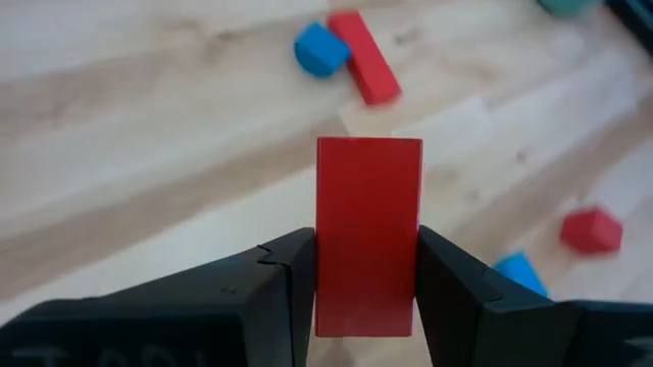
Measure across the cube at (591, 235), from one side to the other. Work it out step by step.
True size ~ 3.8 cm
Edges: (591, 208), (591, 253)
Size in pixels = 253 - 208 = 45 px
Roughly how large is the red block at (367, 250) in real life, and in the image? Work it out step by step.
True size ~ 6.0 cm
Edges: (367, 336), (369, 138)
Size in pixels = sqrt((369 - 367)**2 + (336 - 138)**2) = 198 px
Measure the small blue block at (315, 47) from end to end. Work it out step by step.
True size ~ 4.1 cm
Edges: (301, 33), (337, 69)
Size in pixels = sqrt((337 - 301)**2 + (69 - 33)**2) = 51 px
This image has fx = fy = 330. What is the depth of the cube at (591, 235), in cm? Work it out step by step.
Depth = focal length * true size / size in pixels = 330 * 3.8 / 45 = 27.9 cm
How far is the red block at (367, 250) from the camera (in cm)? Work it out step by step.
Depth = focal length * true size / size in pixels = 330 * 6.0 / 198 = 10.0 cm
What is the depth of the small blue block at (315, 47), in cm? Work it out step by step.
Depth = focal length * true size / size in pixels = 330 * 4.1 / 51 = 26.5 cm
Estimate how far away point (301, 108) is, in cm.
26.1
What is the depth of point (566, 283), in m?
0.275
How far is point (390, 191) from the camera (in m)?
0.097
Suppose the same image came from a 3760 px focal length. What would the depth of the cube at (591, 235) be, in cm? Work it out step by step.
Depth = focal length * true size / size in pixels = 3760 * 3.8 / 45 = 317.5 cm
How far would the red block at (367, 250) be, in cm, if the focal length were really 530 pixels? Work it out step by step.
Depth = focal length * true size / size in pixels = 530 * 6.0 / 198 = 16.1 cm
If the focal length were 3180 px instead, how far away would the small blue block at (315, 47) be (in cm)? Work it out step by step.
Depth = focal length * true size / size in pixels = 3180 * 4.1 / 51 = 255.6 cm
